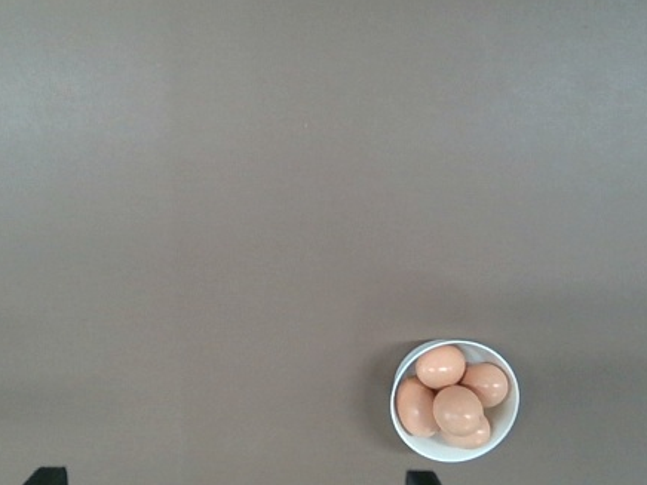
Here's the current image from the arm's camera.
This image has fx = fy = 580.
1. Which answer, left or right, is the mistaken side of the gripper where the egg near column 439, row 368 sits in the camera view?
left
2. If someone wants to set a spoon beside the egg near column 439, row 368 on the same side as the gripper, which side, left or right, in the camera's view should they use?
left
